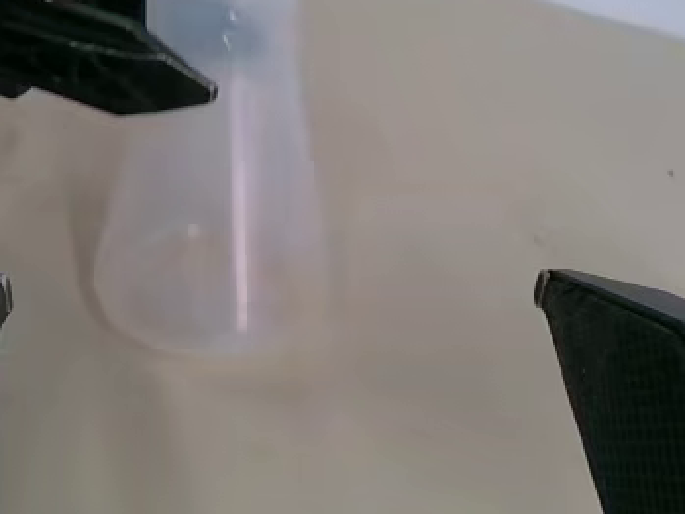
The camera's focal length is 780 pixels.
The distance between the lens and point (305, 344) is 27.9 cm.
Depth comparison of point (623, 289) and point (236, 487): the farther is point (236, 487).
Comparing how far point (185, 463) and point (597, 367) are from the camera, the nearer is point (597, 367).
